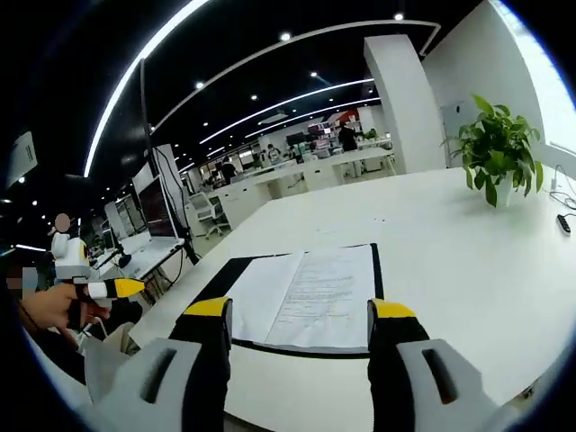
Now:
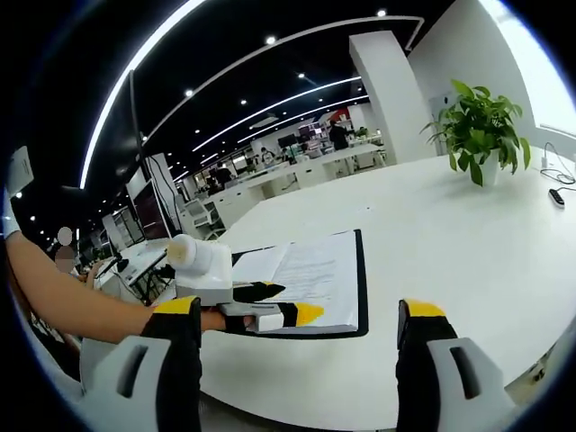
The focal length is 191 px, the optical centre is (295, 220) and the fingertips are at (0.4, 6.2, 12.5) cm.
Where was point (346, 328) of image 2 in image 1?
[365, 349]
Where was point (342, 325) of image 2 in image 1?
[363, 347]
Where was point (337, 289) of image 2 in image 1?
[356, 308]
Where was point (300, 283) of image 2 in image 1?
[318, 299]
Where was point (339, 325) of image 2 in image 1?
[360, 347]
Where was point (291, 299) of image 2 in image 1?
[309, 315]
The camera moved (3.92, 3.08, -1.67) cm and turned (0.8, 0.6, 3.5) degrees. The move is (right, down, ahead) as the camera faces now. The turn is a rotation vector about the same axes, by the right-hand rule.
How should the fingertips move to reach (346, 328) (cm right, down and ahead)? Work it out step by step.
Match in image 1: (365, 349)
Lens distortion: too large to triangulate
Depth ≈ 23.4 cm
Right of the camera ≈ 7.3 cm
Down from the camera ≈ 15.3 cm
Offset = (right, down, depth) - fingertips = (7.3, 15.3, 23.4) - (0.4, 6.2, 12.5) = (6.9, 9.1, 10.9) cm
Between the fingers? no
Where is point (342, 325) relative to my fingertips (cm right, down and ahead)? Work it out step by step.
Match in image 1: (363, 347)
Lens distortion: too large to triangulate
Depth ≈ 23.6 cm
Right of the camera ≈ 6.7 cm
Down from the camera ≈ 15.0 cm
Offset = (right, down, depth) - fingertips = (6.7, 15.0, 23.6) - (0.4, 6.2, 12.5) = (6.3, 8.8, 11.1) cm
Between the fingers? no
